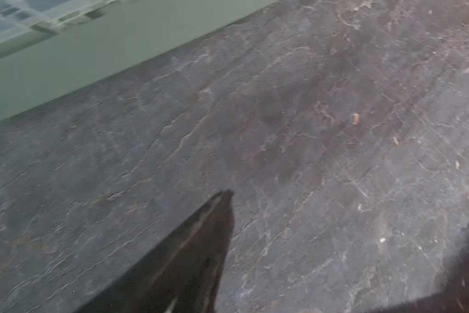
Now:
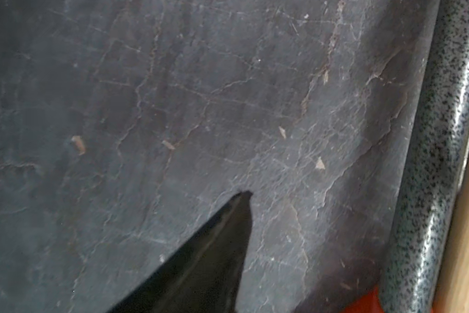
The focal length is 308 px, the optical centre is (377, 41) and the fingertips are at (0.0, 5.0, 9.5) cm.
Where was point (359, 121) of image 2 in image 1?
out of view
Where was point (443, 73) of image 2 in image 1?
out of view
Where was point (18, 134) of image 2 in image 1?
[334, 100]
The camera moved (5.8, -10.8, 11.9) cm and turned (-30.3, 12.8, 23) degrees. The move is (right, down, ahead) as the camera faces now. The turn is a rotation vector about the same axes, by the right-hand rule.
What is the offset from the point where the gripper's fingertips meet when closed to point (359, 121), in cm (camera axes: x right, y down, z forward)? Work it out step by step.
Match in image 1: out of view, so can't triangulate
Estimated depth ≈ 15.5 cm
Right of the camera ≈ -0.9 cm
Down from the camera ≈ 3.7 cm
From the fingertips = (right, down, depth) − fingertips = (-0.9, 3.7, 15.5) − (0.0, 5.0, 9.5) = (-0.9, -1.3, 6.0) cm
Would closing now pinch that exact spot? no
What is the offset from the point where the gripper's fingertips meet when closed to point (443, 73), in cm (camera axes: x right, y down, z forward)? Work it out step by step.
Match in image 1: out of view, so can't triangulate
Estimated depth ≈ 12.4 cm
Right of the camera = (x − centre x) × depth / focal length = (443 − 377) × 12.4 / 308 = 2.7 cm
Down from the camera = (y − centre y) × depth / focal length = (73 − 41) × 12.4 / 308 = 1.3 cm
From the fingertips = (right, down, depth) − fingertips = (2.7, 1.3, 12.4) − (0.0, 5.0, 9.5) = (2.7, -3.7, 2.9) cm
Would closing now pinch that exact spot? no
